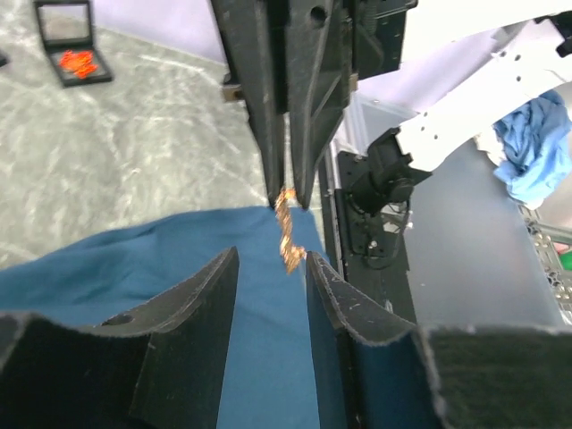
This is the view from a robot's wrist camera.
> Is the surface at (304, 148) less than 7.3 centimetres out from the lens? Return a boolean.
false
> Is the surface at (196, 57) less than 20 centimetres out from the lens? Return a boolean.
false
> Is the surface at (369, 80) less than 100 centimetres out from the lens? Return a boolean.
true
